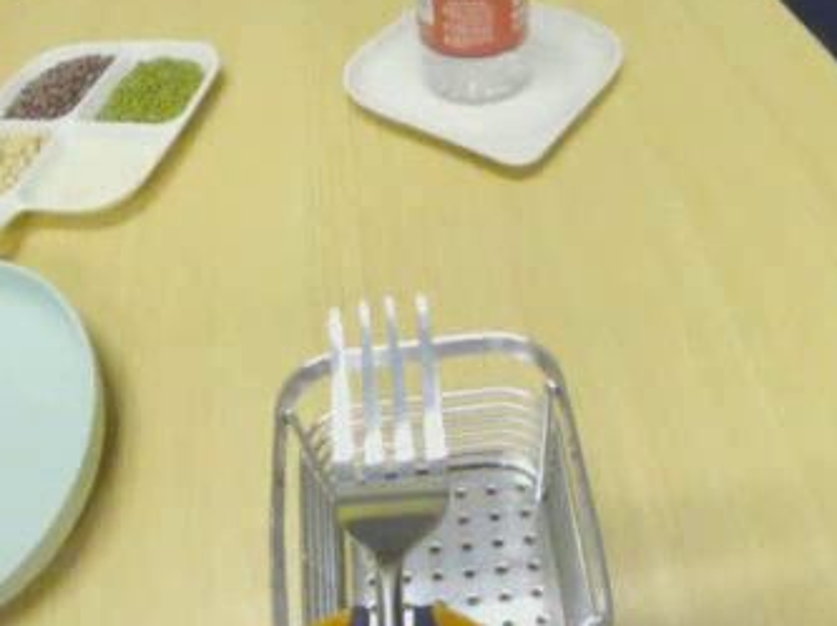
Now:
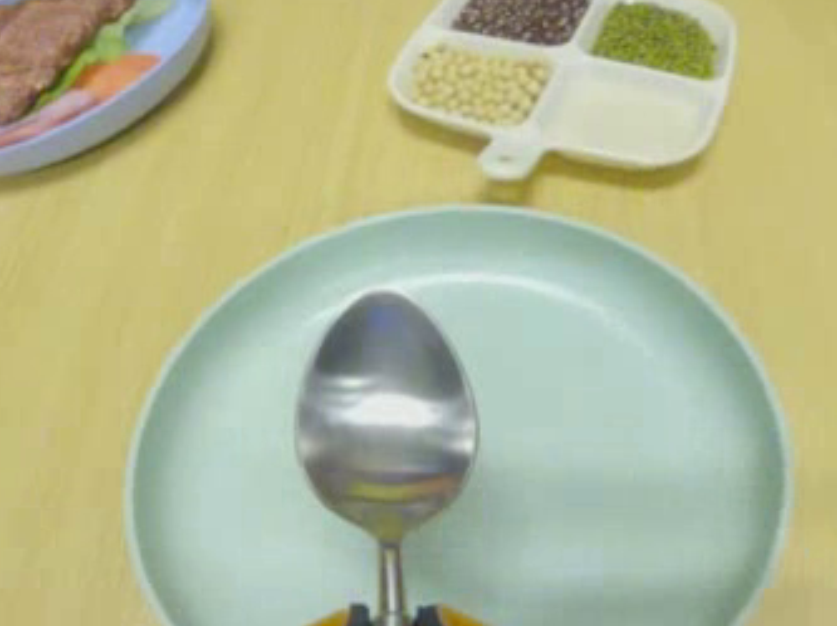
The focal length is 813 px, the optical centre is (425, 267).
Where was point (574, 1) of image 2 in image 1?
[97, 70]
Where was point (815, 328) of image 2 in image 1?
[198, 328]
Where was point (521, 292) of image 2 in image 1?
out of view
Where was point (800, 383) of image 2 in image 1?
[168, 378]
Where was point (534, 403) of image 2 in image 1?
out of view
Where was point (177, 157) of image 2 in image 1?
out of view
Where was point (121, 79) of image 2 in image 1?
out of view
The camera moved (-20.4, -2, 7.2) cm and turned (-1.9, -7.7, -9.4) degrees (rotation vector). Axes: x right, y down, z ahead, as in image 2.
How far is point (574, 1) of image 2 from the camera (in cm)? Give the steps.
In image 1: (97, 70)
Lens distortion: too large to triangulate
Estimated depth ≈ 43.6 cm
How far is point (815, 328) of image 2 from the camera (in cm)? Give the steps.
In image 1: (198, 328)
Lens distortion: too large to triangulate
Estimated depth ≈ 28.5 cm
